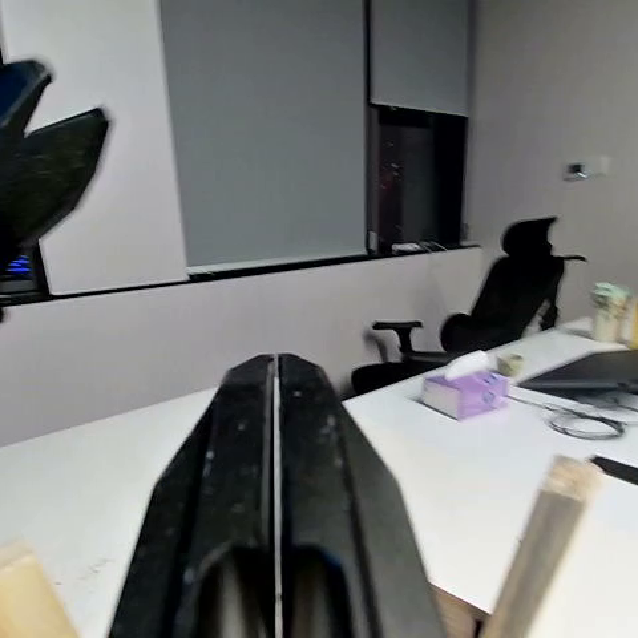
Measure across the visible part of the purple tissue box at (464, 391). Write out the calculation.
True size ≈ 6.9 cm
Endpoints: (463, 377), (467, 416)
Size in pixels = √((467 − 463)² + (416 − 377)²) = 39 px
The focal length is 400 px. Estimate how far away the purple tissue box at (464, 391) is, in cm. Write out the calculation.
Depth = focal length × true size / size in pixels = 400 × 6.9 / 39 = 70.8 cm
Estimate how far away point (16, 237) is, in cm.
13.9
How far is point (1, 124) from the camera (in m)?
0.10
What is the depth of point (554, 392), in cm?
78.0
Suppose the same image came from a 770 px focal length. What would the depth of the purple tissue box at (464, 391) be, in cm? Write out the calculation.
Depth = focal length × true size / size in pixels = 770 × 6.9 / 39 = 136.2 cm
